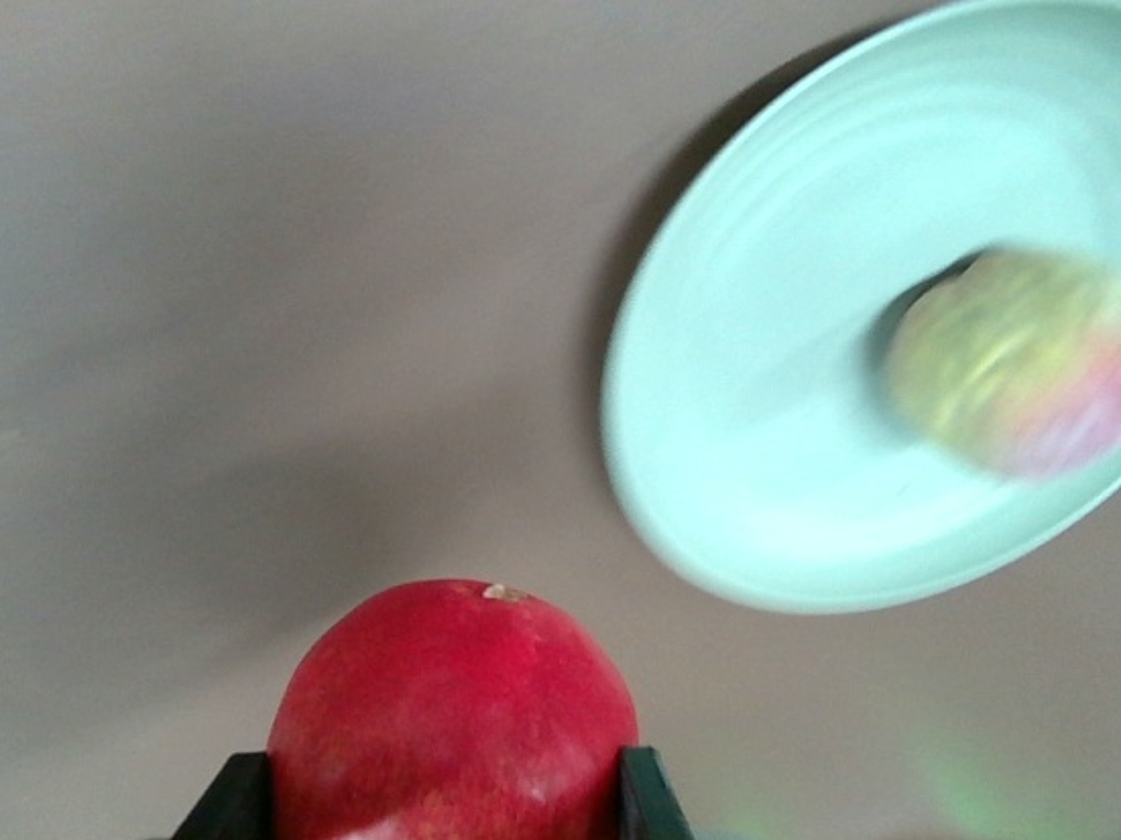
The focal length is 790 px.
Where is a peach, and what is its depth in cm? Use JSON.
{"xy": [1022, 369], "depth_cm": 23.9}
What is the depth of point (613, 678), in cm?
15.3
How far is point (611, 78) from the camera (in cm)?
23.5
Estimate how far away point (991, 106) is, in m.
0.245
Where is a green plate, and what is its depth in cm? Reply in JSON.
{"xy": [755, 407], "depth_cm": 30.0}
